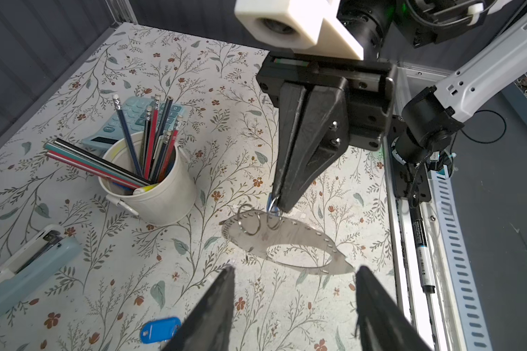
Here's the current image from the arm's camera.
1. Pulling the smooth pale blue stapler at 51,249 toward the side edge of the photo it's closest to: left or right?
left
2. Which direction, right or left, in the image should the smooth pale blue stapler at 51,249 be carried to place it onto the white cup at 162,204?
right
